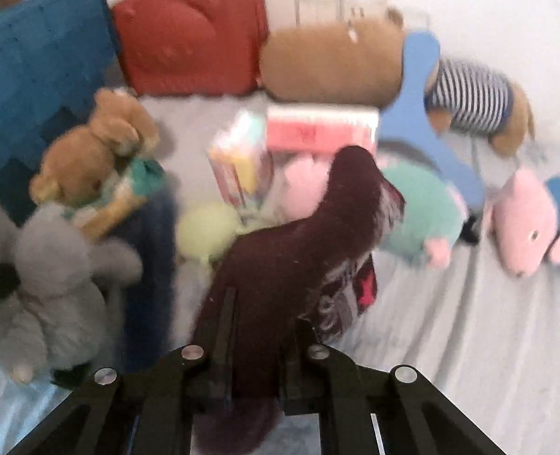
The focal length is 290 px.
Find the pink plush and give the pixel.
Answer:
(302,183)

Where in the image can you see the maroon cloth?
[283, 248]

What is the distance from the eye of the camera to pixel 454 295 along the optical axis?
23.8 cm

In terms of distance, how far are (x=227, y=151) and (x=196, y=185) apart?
0.099 meters

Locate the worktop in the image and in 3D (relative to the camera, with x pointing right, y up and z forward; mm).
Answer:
(469, 322), at (182, -91, 219)

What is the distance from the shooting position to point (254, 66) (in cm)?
41.3

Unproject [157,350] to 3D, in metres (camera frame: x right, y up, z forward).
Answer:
(-0.103, -0.107, 0.214)

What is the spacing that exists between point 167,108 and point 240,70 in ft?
0.508

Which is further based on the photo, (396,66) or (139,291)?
(396,66)

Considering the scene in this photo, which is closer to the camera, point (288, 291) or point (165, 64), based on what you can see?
point (288, 291)

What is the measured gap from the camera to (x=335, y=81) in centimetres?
36.5

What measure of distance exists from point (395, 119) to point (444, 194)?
0.145m

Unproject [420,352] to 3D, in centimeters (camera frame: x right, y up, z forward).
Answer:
(12.2, -10.7, 20.9)

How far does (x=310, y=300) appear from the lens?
0.100m

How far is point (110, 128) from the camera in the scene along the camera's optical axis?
275mm

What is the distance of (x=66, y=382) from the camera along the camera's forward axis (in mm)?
179

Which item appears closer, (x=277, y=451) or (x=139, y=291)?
(x=277, y=451)

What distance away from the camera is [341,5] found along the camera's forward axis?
0.385 m

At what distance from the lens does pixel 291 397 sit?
66mm

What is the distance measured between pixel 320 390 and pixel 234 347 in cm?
3.0
